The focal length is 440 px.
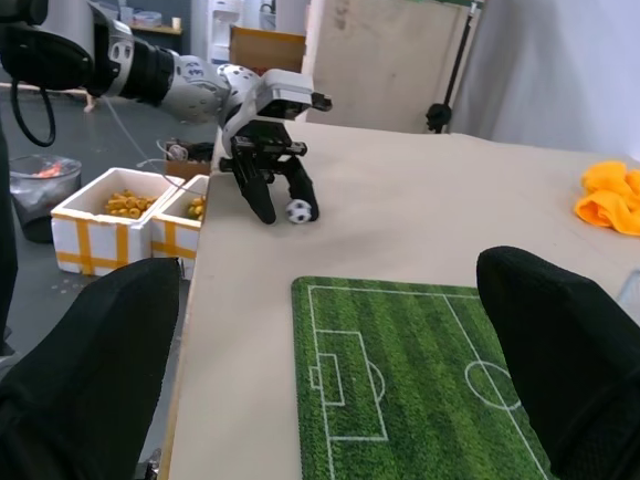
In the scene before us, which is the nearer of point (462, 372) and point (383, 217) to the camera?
point (462, 372)

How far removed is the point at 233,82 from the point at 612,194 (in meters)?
0.48

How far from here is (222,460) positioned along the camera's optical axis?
0.20 m

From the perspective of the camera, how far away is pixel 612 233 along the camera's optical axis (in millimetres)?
524

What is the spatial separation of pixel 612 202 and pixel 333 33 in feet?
2.81

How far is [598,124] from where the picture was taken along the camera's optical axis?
0.99 metres

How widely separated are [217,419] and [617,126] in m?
1.06

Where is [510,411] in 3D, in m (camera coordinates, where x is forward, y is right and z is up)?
(0.251, 0.109, -0.099)

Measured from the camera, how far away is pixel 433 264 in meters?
0.39

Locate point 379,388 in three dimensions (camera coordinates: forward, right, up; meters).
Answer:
(0.252, 0.034, -0.086)

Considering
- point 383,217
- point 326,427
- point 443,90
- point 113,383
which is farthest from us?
point 443,90

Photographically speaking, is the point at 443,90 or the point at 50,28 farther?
the point at 443,90

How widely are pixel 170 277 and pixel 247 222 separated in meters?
0.32

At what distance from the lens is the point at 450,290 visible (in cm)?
35.5

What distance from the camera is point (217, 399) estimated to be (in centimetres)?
23.1

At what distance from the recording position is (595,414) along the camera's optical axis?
0.216 ft

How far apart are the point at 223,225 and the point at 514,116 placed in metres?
1.18

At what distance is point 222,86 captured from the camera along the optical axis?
18.28 inches

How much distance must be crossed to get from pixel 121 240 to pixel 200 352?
1.41 metres

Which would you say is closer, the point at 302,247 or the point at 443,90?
the point at 302,247

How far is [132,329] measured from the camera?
0.07m

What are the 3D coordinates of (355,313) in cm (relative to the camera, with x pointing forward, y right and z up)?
(30.9, 2.5, -5.2)

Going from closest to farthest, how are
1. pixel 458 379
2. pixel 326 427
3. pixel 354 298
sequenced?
pixel 326 427 < pixel 458 379 < pixel 354 298
